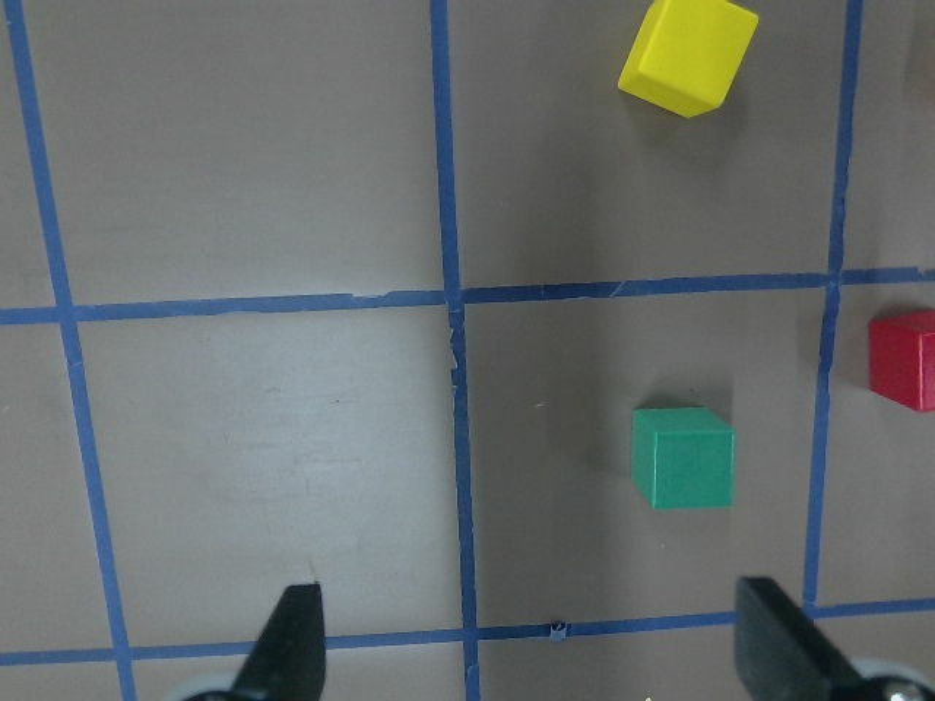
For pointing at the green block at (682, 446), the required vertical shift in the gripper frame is down.
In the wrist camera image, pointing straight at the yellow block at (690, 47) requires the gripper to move up.
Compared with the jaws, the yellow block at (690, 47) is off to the right.
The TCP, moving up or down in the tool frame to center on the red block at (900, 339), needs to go 37 mm up.
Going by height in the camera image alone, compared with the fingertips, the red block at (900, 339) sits higher.
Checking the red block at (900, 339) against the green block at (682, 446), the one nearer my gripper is the green block.
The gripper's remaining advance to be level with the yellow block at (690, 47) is 218 mm.
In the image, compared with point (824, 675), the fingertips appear higher.
